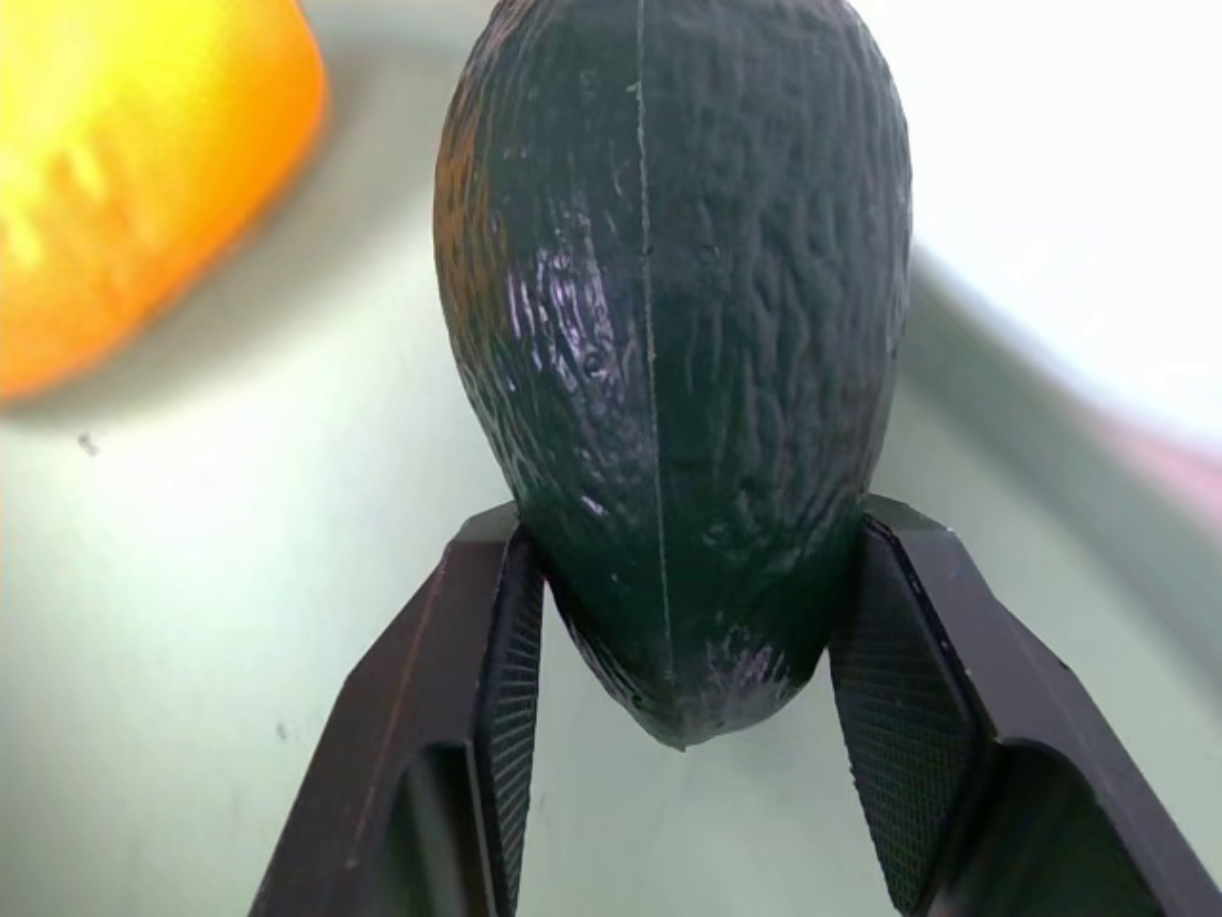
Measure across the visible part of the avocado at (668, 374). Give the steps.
Physical size ≈ 4.2 cm
Endpoints: (461, 374), (894, 374)
Apparent size = 894 - 461 = 433 px
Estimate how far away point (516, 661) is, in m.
0.070
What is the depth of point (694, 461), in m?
0.064
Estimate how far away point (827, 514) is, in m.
0.070
